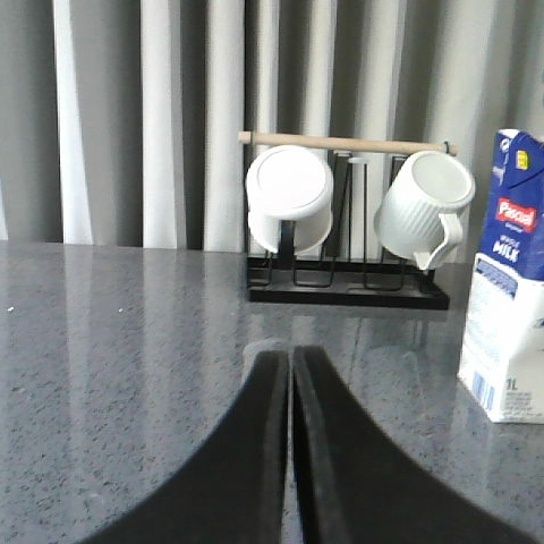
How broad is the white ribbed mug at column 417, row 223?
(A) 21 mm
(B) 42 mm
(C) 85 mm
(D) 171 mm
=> C
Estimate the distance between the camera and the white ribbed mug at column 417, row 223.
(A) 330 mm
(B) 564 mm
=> B
